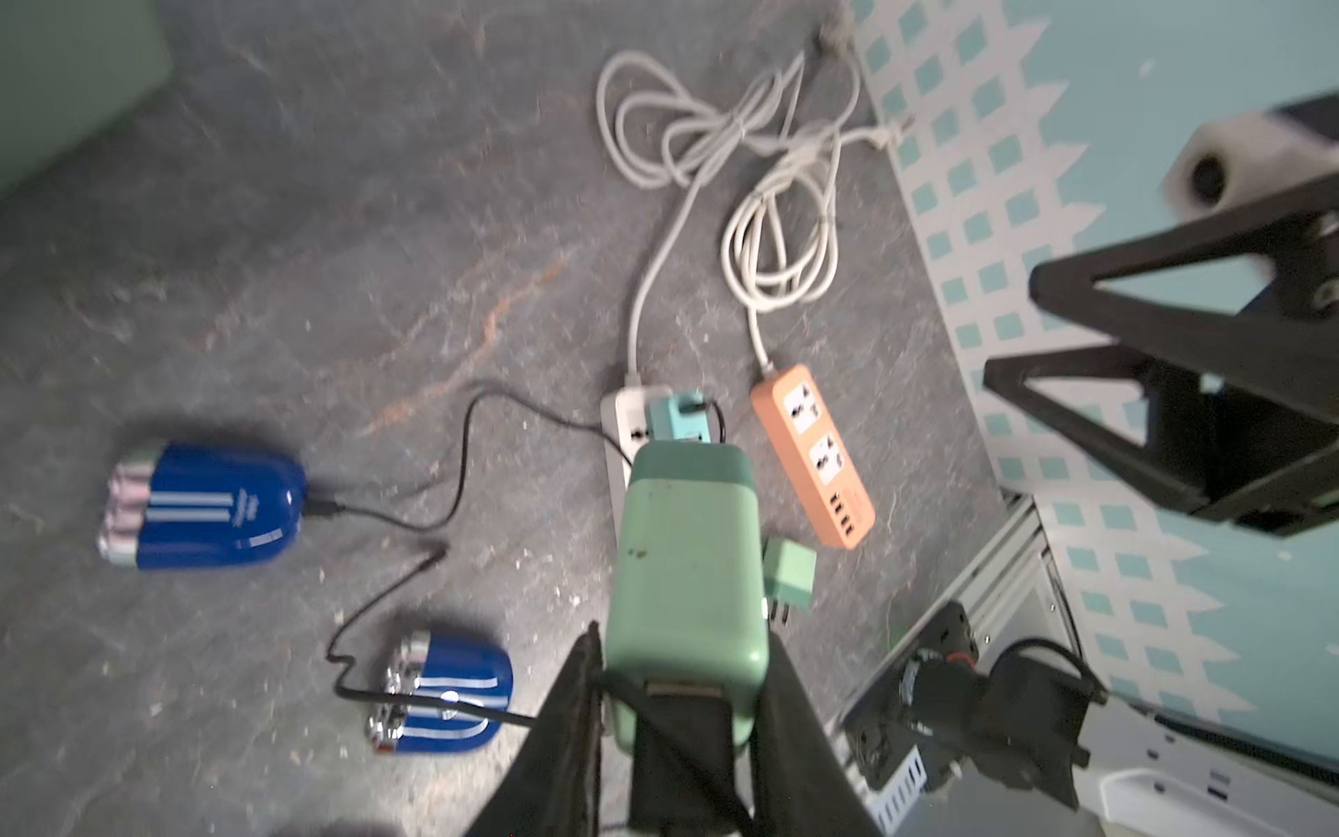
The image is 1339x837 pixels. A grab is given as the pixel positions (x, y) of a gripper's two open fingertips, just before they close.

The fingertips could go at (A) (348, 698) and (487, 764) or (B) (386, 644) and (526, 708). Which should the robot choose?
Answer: B

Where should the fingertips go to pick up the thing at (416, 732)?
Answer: [[367, 684], [529, 714]]

